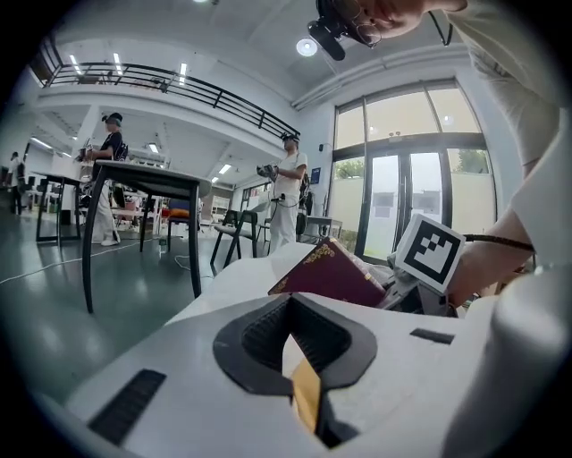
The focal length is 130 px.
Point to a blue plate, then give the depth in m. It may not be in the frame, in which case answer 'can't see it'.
can't see it
